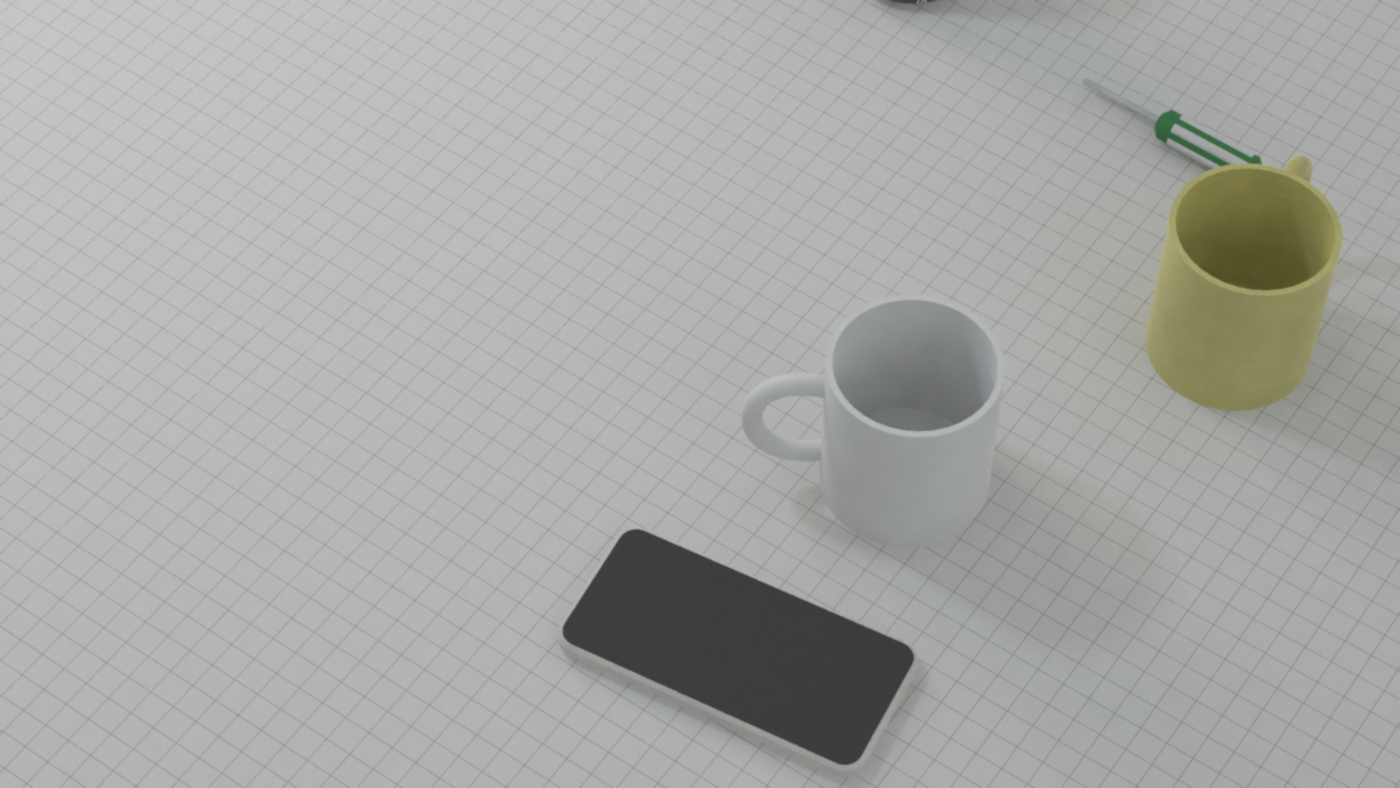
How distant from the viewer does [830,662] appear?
4.224 ft

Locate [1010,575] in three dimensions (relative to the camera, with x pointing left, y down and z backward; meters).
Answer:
(-0.140, 0.082, -1.325)

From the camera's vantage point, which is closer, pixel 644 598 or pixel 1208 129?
pixel 644 598

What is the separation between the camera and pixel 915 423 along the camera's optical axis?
137.1 centimetres

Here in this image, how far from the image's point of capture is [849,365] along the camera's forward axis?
52.41 inches

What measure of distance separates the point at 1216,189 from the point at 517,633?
385 millimetres

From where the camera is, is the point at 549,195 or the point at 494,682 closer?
the point at 494,682

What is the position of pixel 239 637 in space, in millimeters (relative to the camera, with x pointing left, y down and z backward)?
(205, 108, -1304)

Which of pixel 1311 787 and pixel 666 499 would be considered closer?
pixel 1311 787

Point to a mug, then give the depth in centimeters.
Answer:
[1251, 250], 140.2 centimeters

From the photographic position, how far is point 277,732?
127.5 cm

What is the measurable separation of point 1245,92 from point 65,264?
601mm

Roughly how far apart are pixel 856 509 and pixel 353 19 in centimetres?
41.0

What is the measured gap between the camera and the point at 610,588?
131.0cm

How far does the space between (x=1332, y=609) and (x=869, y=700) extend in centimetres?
21.7

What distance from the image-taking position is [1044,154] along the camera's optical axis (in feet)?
4.85

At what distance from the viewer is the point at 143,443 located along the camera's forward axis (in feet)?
4.49

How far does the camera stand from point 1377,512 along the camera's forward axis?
1346 millimetres
